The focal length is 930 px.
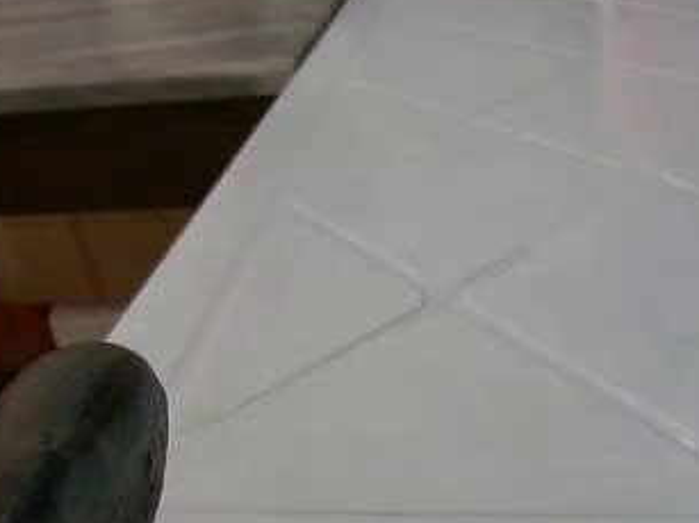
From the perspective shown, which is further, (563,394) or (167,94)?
(167,94)

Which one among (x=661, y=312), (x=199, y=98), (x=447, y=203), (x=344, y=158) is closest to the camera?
(x=661, y=312)

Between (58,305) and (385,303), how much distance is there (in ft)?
3.29

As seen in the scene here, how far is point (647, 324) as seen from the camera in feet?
0.78

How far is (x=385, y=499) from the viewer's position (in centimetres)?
18.8

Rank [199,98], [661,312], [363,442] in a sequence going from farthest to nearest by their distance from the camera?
1. [199,98]
2. [661,312]
3. [363,442]

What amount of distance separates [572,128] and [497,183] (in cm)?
6.6

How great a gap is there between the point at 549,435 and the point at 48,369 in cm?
13.5

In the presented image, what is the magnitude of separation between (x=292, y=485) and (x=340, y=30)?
448 mm

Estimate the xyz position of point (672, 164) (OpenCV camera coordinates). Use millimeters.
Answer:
(119, -36, 337)

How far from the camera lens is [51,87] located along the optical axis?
21.78 inches

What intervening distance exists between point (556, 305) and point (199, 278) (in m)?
0.11

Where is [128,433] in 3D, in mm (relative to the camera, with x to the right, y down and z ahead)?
(-21, 17, 89)

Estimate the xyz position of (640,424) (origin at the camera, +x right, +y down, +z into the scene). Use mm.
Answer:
(65, 36, 200)

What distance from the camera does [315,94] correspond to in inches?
18.56

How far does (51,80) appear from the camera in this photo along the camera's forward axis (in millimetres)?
556

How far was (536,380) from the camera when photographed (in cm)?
22.0

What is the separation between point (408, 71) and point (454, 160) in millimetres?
141

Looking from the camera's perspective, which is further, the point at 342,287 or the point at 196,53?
the point at 196,53

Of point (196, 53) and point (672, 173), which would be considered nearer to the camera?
point (672, 173)

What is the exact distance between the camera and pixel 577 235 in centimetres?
29.2

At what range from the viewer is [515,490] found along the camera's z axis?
0.608 ft

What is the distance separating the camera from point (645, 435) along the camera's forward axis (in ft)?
0.65
